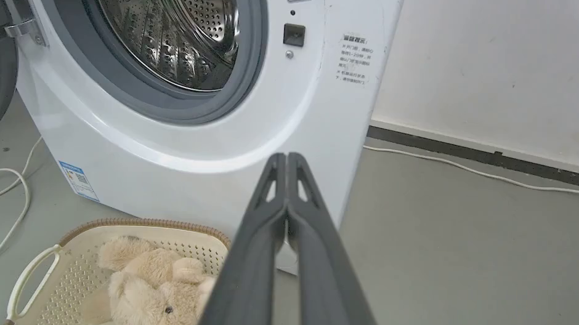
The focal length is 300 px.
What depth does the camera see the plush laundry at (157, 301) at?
About 42.9 centimeters.
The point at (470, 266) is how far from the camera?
About 66.8 centimeters.
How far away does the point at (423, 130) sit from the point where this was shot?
About 90.4 centimeters.
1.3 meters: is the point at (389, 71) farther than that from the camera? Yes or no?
No.
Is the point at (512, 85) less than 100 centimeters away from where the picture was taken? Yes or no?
Yes.
